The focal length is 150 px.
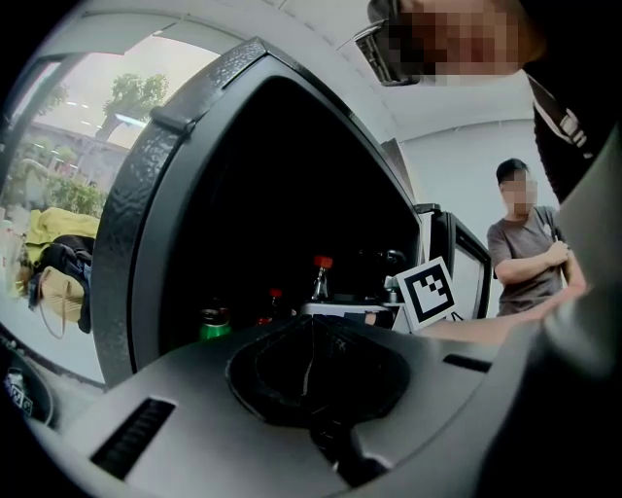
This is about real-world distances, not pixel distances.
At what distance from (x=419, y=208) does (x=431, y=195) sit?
1474mm

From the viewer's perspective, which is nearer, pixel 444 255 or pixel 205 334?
pixel 205 334

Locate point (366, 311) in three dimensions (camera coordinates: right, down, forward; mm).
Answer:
(63, 74, 153)

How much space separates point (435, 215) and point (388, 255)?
0.417 feet

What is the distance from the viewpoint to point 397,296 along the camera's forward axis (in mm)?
141

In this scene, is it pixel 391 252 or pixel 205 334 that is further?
pixel 391 252

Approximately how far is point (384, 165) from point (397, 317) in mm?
162

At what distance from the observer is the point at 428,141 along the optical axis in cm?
125.9

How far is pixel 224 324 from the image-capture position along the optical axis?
17.9cm

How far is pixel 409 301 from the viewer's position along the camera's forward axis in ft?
0.42

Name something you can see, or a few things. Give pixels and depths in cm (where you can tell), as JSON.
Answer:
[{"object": "fridge", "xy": [146, 195]}, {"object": "green-capped bottle", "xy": [215, 322], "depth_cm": 17.3}, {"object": "small red cap", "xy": [275, 295], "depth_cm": 28.8}, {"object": "taller red-capped bottle", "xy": [321, 281], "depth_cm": 19.7}, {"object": "grey shirt", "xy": [525, 253]}]

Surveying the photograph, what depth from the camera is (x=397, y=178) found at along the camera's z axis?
161 mm

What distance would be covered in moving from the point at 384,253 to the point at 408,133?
2107mm

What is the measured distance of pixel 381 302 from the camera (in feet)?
0.48

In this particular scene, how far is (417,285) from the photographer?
0.13 m

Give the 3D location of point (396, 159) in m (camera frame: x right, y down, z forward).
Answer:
(0.480, -0.503, 0.696)

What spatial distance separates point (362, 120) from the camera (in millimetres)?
1109
